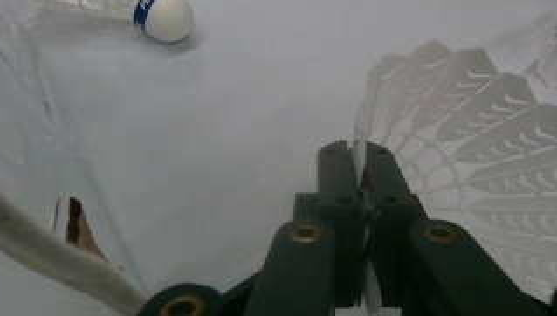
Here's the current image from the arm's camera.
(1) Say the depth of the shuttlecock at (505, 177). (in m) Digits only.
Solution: 0.14
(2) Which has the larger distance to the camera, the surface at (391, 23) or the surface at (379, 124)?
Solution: surface at (391, 23)
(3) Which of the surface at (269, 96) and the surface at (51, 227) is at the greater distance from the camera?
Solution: surface at (269, 96)
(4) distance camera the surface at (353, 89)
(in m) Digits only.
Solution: 0.20
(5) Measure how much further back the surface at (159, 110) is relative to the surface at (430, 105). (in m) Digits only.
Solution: 0.04
